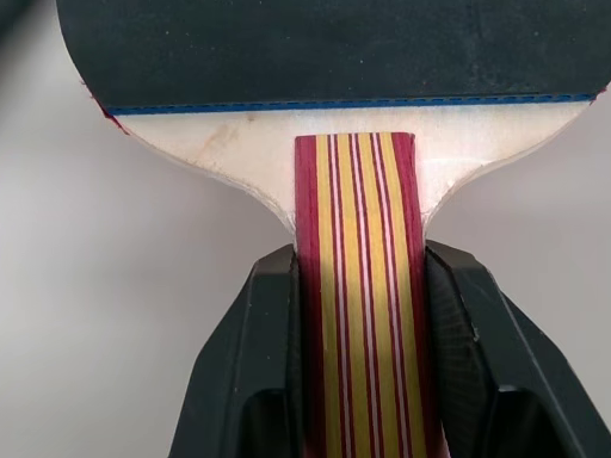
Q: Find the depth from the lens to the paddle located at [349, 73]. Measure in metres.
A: Its depth is about 0.104 metres.
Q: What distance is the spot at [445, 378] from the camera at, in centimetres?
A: Its depth is about 7.3 centimetres.
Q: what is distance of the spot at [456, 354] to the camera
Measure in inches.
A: Depth: 2.7 inches.
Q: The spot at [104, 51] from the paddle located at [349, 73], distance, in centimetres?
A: Roughly 5.4 centimetres in a straight line.
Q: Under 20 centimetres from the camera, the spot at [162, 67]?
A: Yes
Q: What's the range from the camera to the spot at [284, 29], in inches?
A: Depth: 4.1 inches.
